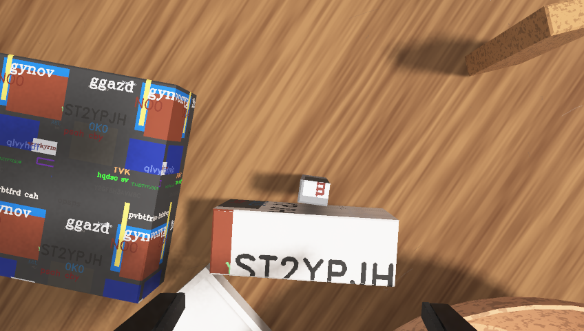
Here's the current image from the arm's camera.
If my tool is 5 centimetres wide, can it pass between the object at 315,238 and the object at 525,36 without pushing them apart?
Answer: Yes
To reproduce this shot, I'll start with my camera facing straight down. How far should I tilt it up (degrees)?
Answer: Around 3 degrees
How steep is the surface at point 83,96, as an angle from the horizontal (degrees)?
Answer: Around 0 degrees
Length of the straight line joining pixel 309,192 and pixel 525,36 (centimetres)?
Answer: Around 11 centimetres
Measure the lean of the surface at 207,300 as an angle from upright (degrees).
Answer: Around 90 degrees
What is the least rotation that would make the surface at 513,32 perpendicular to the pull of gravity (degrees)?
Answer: Around 90 degrees
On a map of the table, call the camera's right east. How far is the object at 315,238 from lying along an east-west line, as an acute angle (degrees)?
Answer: Around 3 degrees
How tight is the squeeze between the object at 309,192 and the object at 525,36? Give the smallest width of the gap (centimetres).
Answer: Around 10 centimetres
